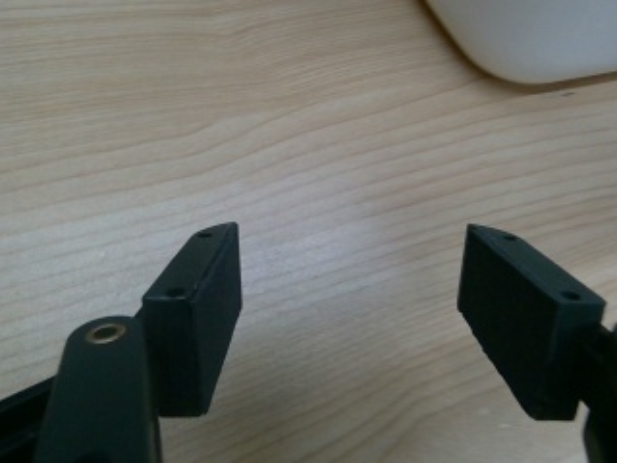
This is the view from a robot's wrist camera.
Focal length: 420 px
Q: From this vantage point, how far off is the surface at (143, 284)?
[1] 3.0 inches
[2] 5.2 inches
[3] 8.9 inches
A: 2
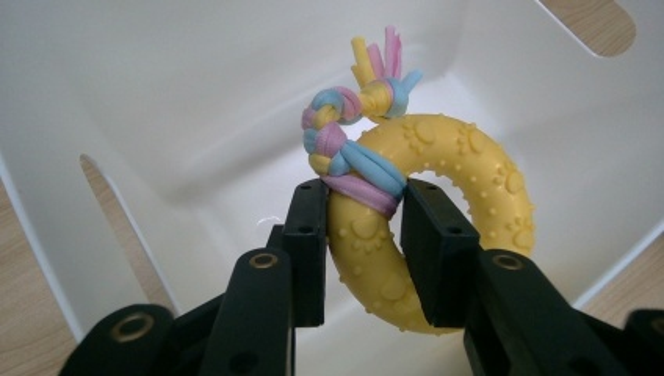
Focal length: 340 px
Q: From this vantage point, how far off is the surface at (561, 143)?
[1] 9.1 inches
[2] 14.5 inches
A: 1
